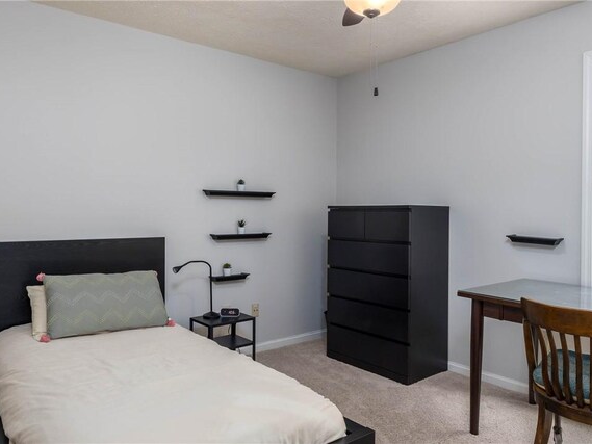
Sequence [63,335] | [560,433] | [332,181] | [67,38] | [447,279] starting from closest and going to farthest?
1. [560,433]
2. [63,335]
3. [67,38]
4. [447,279]
5. [332,181]

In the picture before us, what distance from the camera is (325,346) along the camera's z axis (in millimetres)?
4164

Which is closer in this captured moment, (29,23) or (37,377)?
(37,377)

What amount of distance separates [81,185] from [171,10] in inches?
51.7

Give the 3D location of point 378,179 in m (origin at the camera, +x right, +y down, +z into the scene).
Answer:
(0.75, -0.39, 4.14)

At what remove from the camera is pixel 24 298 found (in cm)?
283

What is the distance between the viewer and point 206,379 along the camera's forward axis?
1921mm

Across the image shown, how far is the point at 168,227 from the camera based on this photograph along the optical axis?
11.4 ft

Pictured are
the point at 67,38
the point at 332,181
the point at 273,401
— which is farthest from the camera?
the point at 332,181

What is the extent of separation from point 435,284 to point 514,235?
0.67 metres

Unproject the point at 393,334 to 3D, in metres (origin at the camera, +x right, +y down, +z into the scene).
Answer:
(0.72, 0.83, 3.34)

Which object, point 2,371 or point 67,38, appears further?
point 67,38

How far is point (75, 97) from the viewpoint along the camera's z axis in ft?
10.1

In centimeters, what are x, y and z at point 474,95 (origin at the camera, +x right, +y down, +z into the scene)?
(134, -95, 341)

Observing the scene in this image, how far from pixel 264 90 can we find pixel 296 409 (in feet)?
9.83

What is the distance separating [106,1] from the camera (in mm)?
2872

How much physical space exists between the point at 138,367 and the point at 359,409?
1461mm

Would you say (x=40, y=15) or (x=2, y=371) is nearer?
(x=2, y=371)

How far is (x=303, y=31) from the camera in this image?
3.30 m

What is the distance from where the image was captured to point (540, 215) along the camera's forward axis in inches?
120

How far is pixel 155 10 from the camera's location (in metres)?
2.99

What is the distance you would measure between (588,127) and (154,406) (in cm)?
289

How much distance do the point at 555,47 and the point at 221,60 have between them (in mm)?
2450
